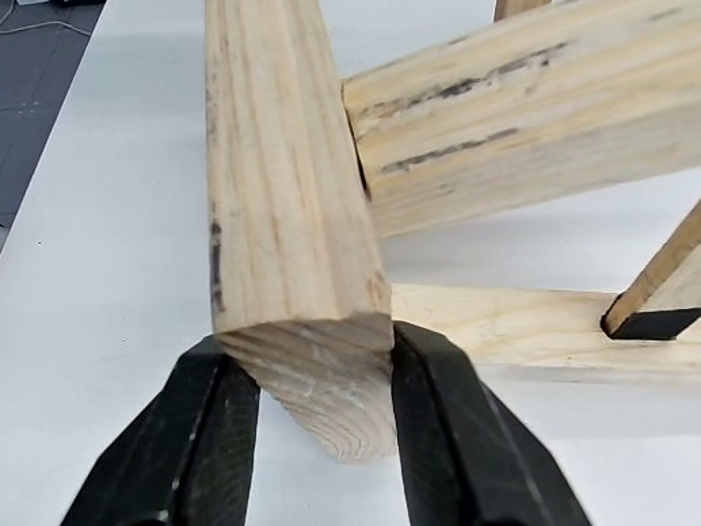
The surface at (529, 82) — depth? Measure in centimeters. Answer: 7.6
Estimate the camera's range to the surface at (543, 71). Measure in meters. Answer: 0.076
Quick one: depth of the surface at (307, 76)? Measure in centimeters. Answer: 8.9
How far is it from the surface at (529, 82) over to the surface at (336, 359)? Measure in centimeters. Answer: 5.9
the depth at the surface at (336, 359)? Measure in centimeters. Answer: 7.6
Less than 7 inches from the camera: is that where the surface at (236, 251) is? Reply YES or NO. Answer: YES
